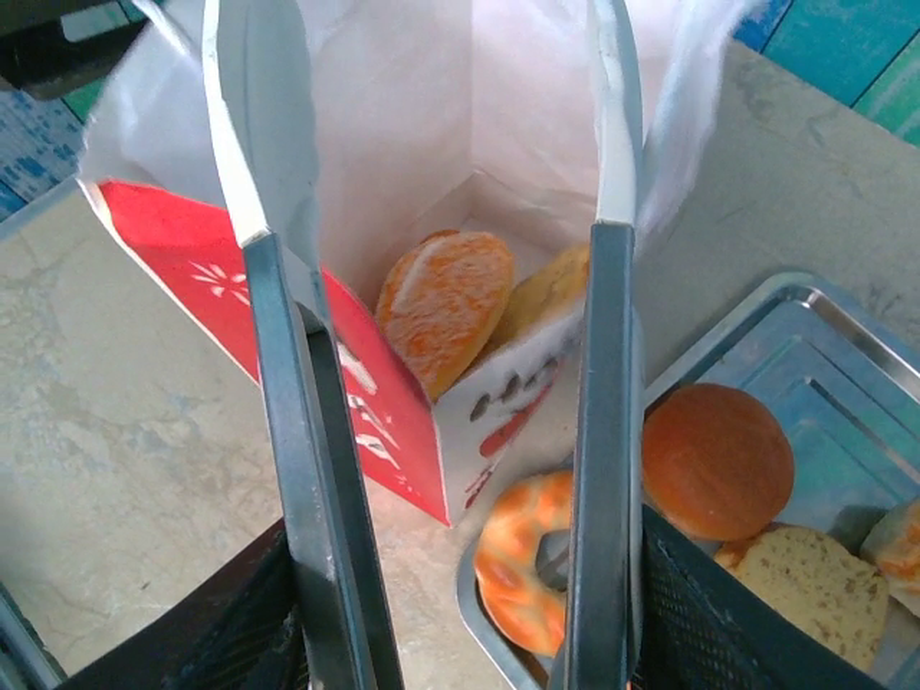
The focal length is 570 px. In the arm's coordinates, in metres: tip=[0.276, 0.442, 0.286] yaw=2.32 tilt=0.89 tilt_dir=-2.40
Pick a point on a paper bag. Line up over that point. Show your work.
Paper bag: pixel (452, 114)
Going straight down, the gripper lands at: (463, 568)
Error right in the picture ~ -0.008 m
Error up in the picture ~ 0.233 m
Picture right, in the arm's axes = (cos(yaw), sin(yaw)) = (cos(2.32), sin(2.32)) = (-0.681, 0.732)
Picture up, in the arm's axes = (-sin(yaw), cos(yaw)) = (-0.732, -0.681)
Move = error right * picture right + error up * picture up = -0.008 * (-0.681, 0.732) + 0.233 * (-0.732, -0.681) = (-0.165, -0.165) m
Goal = tip + move = (0.276, 0.442) + (-0.165, -0.165) = (0.111, 0.277) m
Length of the move = sqrt((-0.165)**2 + (-0.165)**2) = 0.233 m
Lined up to begin with (within 0.02 m)? 0.233 >= 0.02, so no
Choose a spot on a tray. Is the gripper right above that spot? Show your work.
Tray: pixel (799, 345)
Going straight down, the gripper lands at: (463, 568)
Error right in the picture ~ 0.241 m
Error up in the picture ~ 0.149 m
Picture right, in the arm's axes = (cos(yaw), sin(yaw)) = (cos(2.32), sin(2.32)) = (-0.681, 0.732)
Picture up, in the arm's axes = (-sin(yaw), cos(yaw)) = (-0.732, -0.681)
Move = error right * picture right + error up * picture up = 0.241 * (-0.681, 0.732) + 0.149 * (-0.732, -0.681) = (-0.273, 0.075) m
Goal = tip + move = (0.276, 0.442) + (-0.273, 0.075) = (0.003, 0.517) m
Length of the move = sqrt((-0.273)**2 + 0.075**2) = 0.283 m
Lined up (within 0.02 m)? 0.283 >= 0.02, so no
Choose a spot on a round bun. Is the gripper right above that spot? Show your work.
Round bun: pixel (716, 453)
Going straight down, the gripper lands at: (463, 568)
Error right in the picture ~ 0.147 m
Error up in the picture ~ 0.063 m
Picture right, in the arm's axes = (cos(yaw), sin(yaw)) = (cos(2.32), sin(2.32)) = (-0.681, 0.732)
Picture up, in the arm's axes = (-sin(yaw), cos(yaw)) = (-0.732, -0.681)
Move = error right * picture right + error up * picture up = 0.147 * (-0.681, 0.732) + 0.063 * (-0.732, -0.681) = (-0.146, 0.065) m
Goal = tip + move = (0.276, 0.442) + (-0.146, 0.065) = (0.130, 0.507) m
Length of the move = sqrt((-0.146)**2 + 0.065**2) = 0.160 m
Lined up (within 0.02 m)? 0.160 >= 0.02, so no
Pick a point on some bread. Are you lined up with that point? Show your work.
Bread: pixel (828, 592)
Going straight down, the gripper lands at: (463, 568)
Error right in the picture ~ 0.209 m
Error up in the picture ~ -0.013 m
Picture right, in the arm's axes = (cos(yaw), sin(yaw)) = (cos(2.32), sin(2.32)) = (-0.681, 0.732)
Picture up, in the arm's axes = (-sin(yaw), cos(yaw)) = (-0.732, -0.681)
Move = error right * picture right + error up * picture up = 0.209 * (-0.681, 0.732) + (-0.013) * (-0.732, -0.681) = (-0.133, 0.162) m
Goal = tip + move = (0.276, 0.442) + (-0.133, 0.162) = (0.143, 0.604) m
Length of the move = sqrt((-0.133)**2 + 0.162**2) = 0.210 m
Lined up (within 0.02 m)? 0.210 >= 0.02, so no
